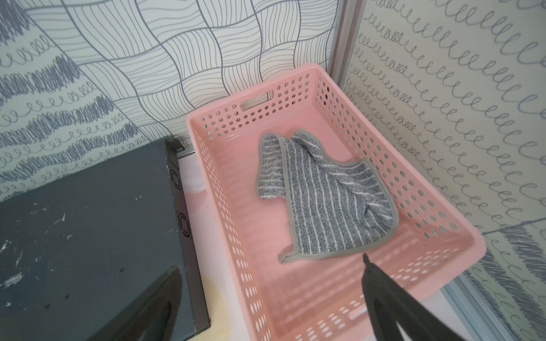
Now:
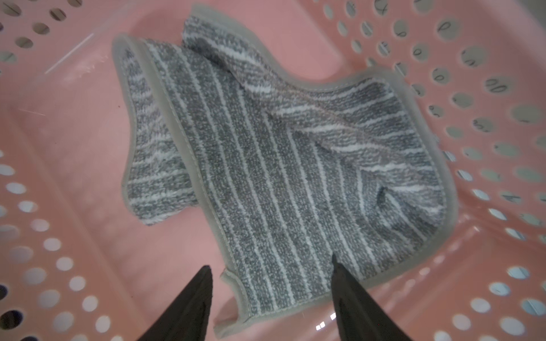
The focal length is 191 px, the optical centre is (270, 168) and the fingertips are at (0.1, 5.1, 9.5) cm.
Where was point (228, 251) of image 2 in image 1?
[292, 219]
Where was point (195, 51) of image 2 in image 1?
[296, 141]
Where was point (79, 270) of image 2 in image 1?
[229, 212]
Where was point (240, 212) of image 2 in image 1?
[300, 205]
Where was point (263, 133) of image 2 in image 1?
[315, 174]
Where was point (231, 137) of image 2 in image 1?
[302, 173]
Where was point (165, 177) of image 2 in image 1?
[275, 181]
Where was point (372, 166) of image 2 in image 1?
[359, 192]
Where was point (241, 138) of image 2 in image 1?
[306, 174]
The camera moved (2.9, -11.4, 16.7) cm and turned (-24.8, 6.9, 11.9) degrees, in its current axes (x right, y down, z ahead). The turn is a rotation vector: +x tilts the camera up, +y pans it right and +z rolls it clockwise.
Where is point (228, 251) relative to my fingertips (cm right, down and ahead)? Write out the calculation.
Match in image 1: (292, 219)
Lens distortion: small
With the camera's turn undone = (292, 219) rotated by (24.8, -6.9, -11.9) degrees = (270, 132)
Parallax in y = 132 - 251 = -119 px
Pixels from centre = 132 - 168 = -36 px
Depth = (focal length · move down - pixels from centre · move ahead) / parallax = (191 · (-11.4) - (-36) · 16.7) / (-119) = (-2177.4 - (-601.2)) / (-119) = -1576.2 / (-119) = 13.2 cm
Right of the camera ≈ -2.9 cm
Down from the camera ≈ 5.4 cm
Offset = (right, down, depth) - fingertips = (-2.9, 5.4, 13.2) - (0.1, 5.1, 9.5) = (-3.0, 0.3, 3.7) cm
Between the fingers? no
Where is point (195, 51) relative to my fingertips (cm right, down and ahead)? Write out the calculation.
Match in image 1: (296, 141)
Lens distortion: small
With the camera's turn undone = (296, 141) rotated by (24.8, -6.9, -11.9) degrees = (258, 42)
Parallax in x = 258 - 195 = 63 px
Pixels from centre = 258 - 270 = -12 px
Depth = (focal length · move right - pixels from centre · move ahead) / parallax = (191 · 2.9 - (-12) · 16.7) / 63 = (553.9 - (-200.4)) / 63 = 754.3 / 63 = 12.0 cm
Right of the camera ≈ -4.7 cm
Down from the camera ≈ -6.9 cm
Offset = (right, down, depth) - fingertips = (-4.7, -6.9, 12.0) - (0.1, 5.1, 9.5) = (-4.8, -12.0, 2.5) cm
Between the fingers? no
